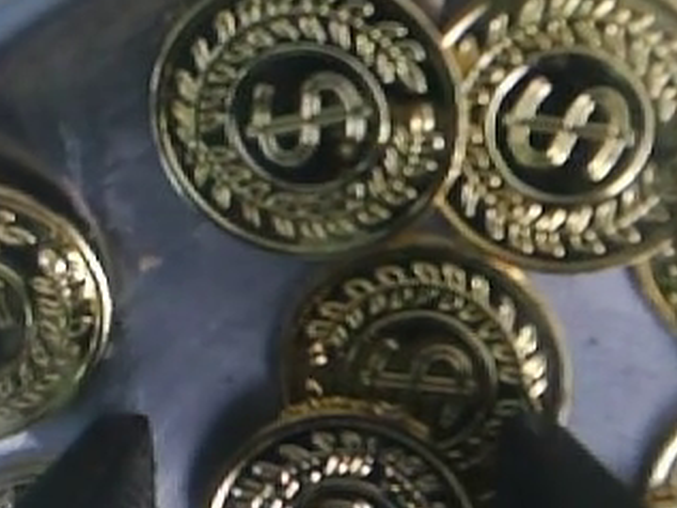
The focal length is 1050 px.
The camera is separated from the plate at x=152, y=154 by 11.4 centimeters.
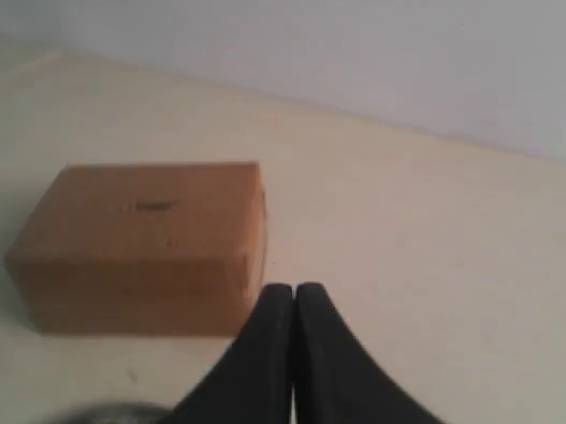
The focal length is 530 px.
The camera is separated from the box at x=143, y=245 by 42.3 centimeters.
